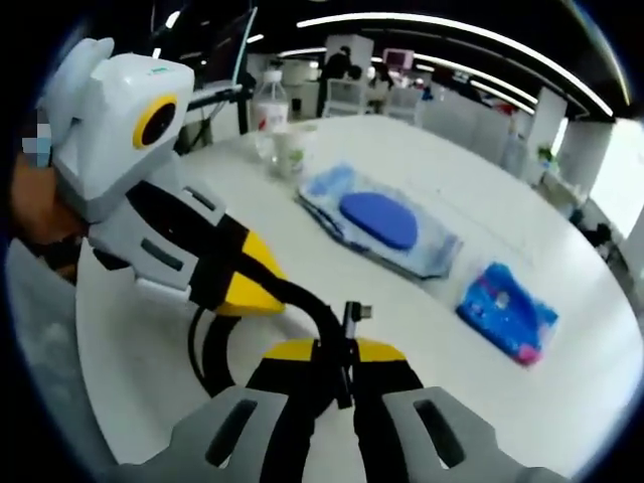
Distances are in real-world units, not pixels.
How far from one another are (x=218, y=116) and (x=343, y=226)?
1858 millimetres

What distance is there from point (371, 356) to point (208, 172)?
1.327ft

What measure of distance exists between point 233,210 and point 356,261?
0.571ft

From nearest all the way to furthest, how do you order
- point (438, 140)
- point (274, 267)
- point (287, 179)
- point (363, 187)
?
point (274, 267) → point (363, 187) → point (287, 179) → point (438, 140)

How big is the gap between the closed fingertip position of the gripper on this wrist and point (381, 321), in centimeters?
5.8

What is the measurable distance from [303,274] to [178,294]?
128mm

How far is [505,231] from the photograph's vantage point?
0.979 ft

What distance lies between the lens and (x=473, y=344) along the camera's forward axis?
15.7 centimetres

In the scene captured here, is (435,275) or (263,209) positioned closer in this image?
(435,275)

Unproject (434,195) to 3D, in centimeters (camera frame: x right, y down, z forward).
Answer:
(18.4, -8.8, 34.5)

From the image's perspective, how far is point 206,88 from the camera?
0.501m

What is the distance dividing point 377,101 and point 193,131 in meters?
2.090

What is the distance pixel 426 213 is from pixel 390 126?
2.057 ft

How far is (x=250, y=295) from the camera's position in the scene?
11.5cm

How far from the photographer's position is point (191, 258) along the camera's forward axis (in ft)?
0.314

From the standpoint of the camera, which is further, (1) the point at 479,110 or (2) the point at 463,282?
(1) the point at 479,110

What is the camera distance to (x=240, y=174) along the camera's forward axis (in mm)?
337

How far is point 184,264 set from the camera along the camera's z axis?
0.299 ft

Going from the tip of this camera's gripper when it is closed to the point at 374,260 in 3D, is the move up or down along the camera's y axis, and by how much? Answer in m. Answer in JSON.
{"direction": "up", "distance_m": 0.039}

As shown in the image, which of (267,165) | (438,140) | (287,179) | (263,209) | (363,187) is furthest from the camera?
(438,140)

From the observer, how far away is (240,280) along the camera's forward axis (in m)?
0.114

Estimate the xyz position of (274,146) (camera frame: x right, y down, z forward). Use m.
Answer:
(-0.087, -0.151, 0.294)

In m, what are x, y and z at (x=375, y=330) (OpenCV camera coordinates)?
(0.038, 0.072, 0.168)

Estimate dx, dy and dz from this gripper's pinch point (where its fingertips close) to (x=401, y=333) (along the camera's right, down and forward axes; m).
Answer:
(0.050, 0.021, 0.039)

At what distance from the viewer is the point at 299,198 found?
0.963 feet

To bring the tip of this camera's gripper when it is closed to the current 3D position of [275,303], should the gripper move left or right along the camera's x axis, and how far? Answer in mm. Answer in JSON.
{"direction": "left", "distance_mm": 47}

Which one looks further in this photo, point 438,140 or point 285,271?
point 438,140
